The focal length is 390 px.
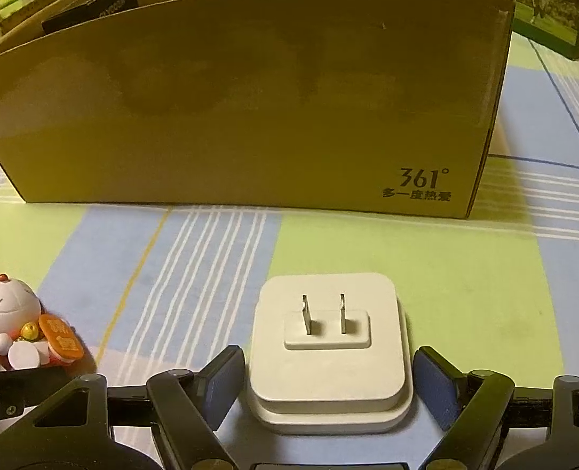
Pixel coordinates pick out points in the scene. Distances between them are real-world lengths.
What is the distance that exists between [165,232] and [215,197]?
0.120 ft

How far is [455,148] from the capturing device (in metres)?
0.177

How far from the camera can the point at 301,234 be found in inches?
8.57

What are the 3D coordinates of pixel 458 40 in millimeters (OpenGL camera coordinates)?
(65, 79, -136)

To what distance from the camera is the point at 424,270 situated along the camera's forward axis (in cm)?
19.2

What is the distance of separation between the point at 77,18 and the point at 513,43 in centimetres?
45.3

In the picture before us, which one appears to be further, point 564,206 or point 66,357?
point 564,206

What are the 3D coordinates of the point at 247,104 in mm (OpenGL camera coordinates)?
(-20, 61, -181)

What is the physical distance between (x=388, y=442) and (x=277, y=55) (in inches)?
6.44

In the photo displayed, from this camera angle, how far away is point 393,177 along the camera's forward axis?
0.654ft

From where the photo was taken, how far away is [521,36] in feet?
1.336

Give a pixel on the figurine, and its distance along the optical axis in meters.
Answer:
[10,306], 0.157 meters

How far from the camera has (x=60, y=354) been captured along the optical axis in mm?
157

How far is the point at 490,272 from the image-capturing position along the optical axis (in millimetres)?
185

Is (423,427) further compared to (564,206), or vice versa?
(564,206)

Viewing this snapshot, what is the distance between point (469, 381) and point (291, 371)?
0.056 metres

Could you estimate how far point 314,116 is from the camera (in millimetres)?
180

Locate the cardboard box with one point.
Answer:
(250, 102)

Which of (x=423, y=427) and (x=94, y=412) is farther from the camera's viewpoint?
(x=423, y=427)

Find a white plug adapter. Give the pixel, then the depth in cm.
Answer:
[330, 316], 13.2 cm
